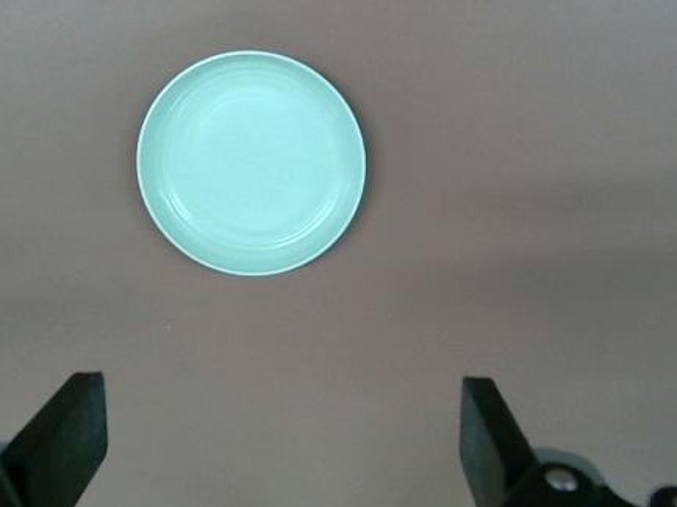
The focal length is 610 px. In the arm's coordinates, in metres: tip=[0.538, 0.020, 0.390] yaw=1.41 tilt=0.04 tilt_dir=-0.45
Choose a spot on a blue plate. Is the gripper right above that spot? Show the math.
Blue plate: pixel (250, 144)
Going straight down, the gripper lands at: (317, 171)
Gap right in the picture ≈ -0.060 m
Gap up in the picture ≈ 0.024 m
Picture right, in the arm's axes = (cos(yaw), sin(yaw)) = (cos(1.41), sin(1.41)) = (0.160, 0.987)
Picture up, in the arm's axes = (-sin(yaw), cos(yaw)) = (-0.987, 0.160)
Move = gap right × picture right + gap up × picture up = -0.060 × (0.160, 0.987) + 0.024 × (-0.987, 0.160) = (-0.033, -0.055) m
Target = tip + move = (0.538, 0.020) + (-0.033, -0.055) = (0.505, -0.035) m
Length of the move = √((-0.033)² + (-0.055)²) = 0.064 m
Lined up (within 0.02 m)? 0.064 ≥ 0.02, so no
